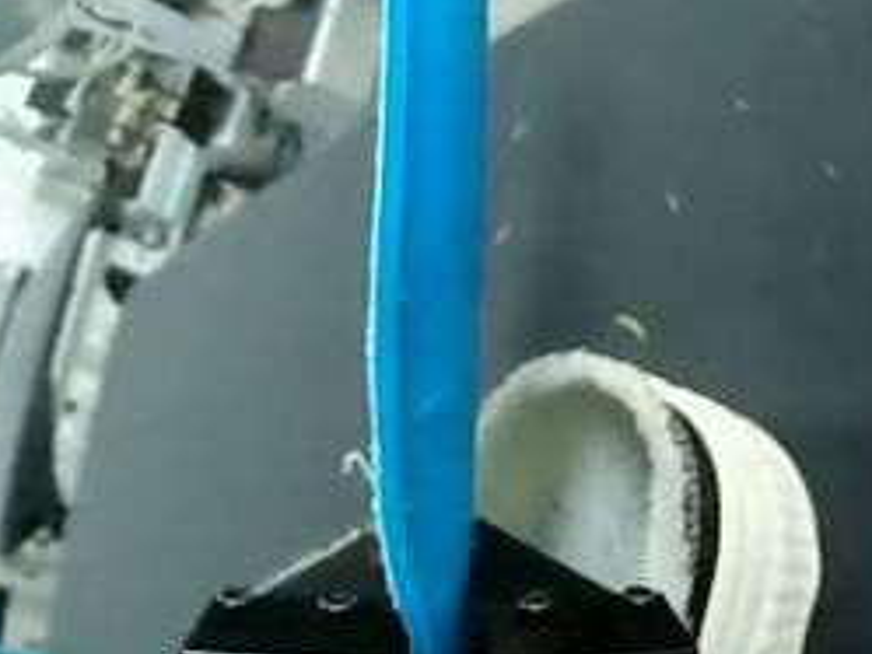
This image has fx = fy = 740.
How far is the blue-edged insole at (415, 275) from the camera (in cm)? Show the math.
Actual size ~ 1.2 cm
Edges: (373, 274), (482, 277)
Apparent size = sqrt((482 - 373)**2 + (277 - 274)**2) = 109 px
Depth = focal length * actual size / apparent size = 740 * 1.2 / 109 = 8.1 cm
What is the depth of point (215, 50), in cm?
212.7
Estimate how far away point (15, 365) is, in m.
1.442
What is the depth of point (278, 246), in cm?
42.4
